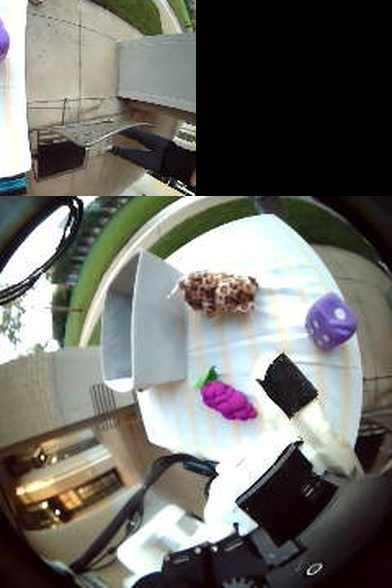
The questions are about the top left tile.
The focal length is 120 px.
Out of point column 154, row 75 and point column 47, row 176, which one is the farther away?

My answer is point column 154, row 75.

Is point column 47, row 106 at less than 500 mm from the camera? True or false?

False

Which is closer: point column 70, row 36, point column 150, row 105?

Point column 70, row 36.

So how far away from us is point column 42, row 111 in this picture (mm)?

Approximately 980 mm.

Distance of point column 154, row 75 relative to point column 47, row 106 (mm)?

Roughly 1225 mm in a straight line.

